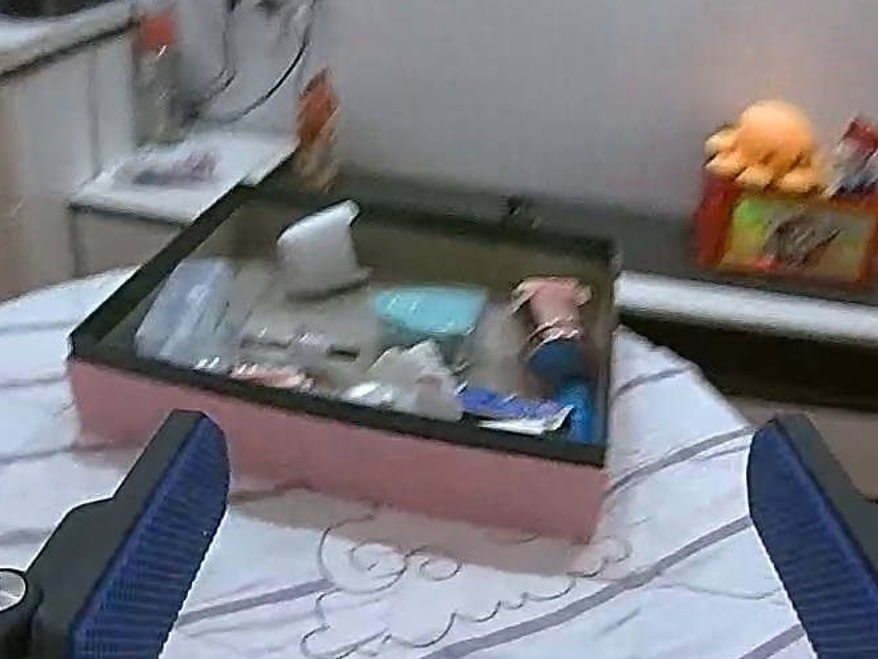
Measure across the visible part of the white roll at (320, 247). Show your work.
Physical size ≈ 5.5 cm
Opposite edges: (310, 215), (336, 292)
Size in the image = √((336 - 310)² + (292 - 215)²) = 81 px
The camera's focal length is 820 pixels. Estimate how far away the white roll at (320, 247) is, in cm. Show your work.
Distance = focal length · physical size / size in the image = 820 · 5.5 / 81 = 55.7 cm
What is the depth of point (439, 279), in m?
0.586
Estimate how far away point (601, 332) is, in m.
0.497
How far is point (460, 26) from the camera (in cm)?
149.6
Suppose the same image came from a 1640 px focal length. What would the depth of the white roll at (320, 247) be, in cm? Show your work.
Distance = focal length · physical size / size in the image = 1640 · 5.5 / 81 = 111.4 cm
